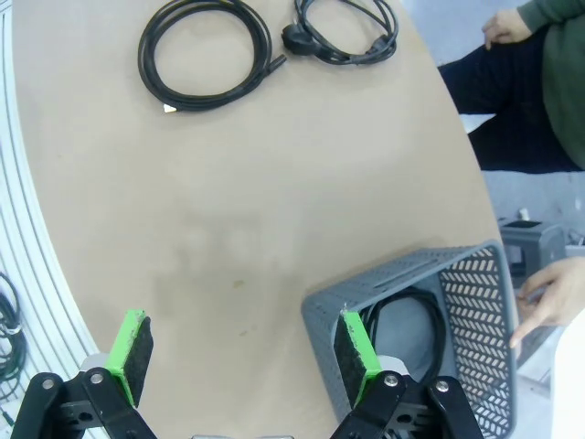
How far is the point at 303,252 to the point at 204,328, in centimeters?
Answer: 14.6 centimeters.
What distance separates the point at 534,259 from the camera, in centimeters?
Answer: 119.4 centimeters.
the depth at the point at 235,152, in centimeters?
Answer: 37.7 centimeters.
